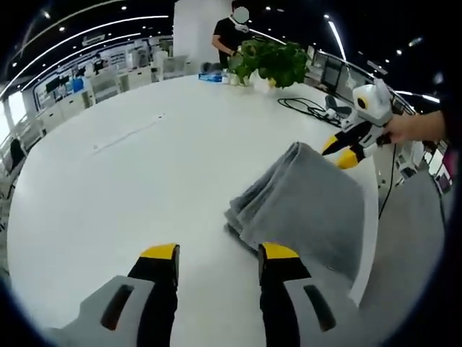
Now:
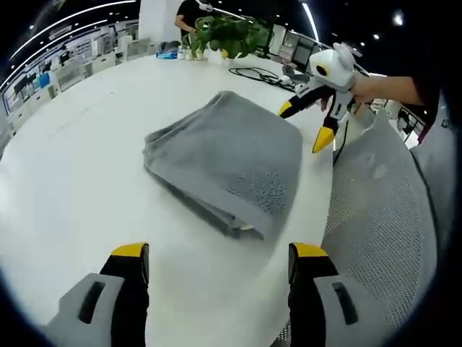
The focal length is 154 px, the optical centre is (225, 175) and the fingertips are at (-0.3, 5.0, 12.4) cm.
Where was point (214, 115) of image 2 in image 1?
[296, 173]
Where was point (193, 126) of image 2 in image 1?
[279, 188]
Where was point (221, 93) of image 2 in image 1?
[297, 147]
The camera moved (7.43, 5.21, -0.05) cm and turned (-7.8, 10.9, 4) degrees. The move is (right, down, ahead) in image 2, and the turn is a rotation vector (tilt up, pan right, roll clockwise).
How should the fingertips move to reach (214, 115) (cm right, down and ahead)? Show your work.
Match in image 1: (296, 173)
Lens distortion: too large to triangulate
Depth ≈ 20.6 cm
Right of the camera ≈ -1.6 cm
Down from the camera ≈ -8.6 cm
From the fingertips = (right, down, depth) − fingertips = (-1.6, -8.6, 20.6) − (-0.3, 5.0, 12.4) = (-1.3, -13.6, 8.2) cm
Is that point where the fingertips would close? no
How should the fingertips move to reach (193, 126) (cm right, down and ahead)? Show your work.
Match in image 1: (279, 188)
Lens distortion: too large to triangulate
Depth ≈ 18.9 cm
Right of the camera ≈ -4.2 cm
Down from the camera ≈ -6.3 cm
From the fingertips = (right, down, depth) − fingertips = (-4.2, -6.3, 18.9) − (-0.3, 5.0, 12.4) = (-3.9, -11.3, 6.5) cm
Is that point where the fingertips would close? no
